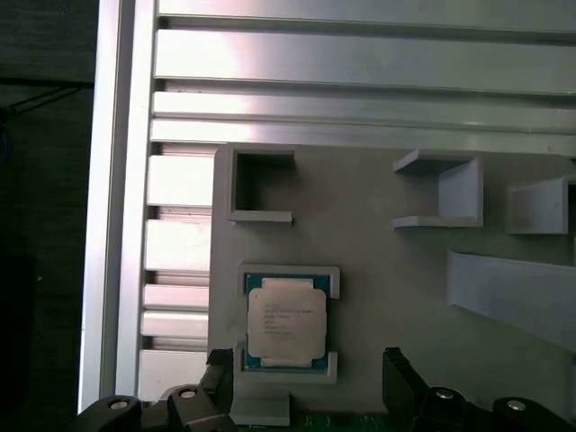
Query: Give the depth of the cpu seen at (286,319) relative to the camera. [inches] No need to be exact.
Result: ~8 inches
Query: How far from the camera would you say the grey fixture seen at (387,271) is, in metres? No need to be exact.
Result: ~0.21 metres
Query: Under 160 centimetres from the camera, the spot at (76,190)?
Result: yep
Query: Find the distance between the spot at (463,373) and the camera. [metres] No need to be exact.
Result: ~0.21 metres
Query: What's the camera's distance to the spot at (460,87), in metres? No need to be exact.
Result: ~0.22 metres
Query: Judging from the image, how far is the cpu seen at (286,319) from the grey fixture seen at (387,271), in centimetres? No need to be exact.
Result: ~7 centimetres
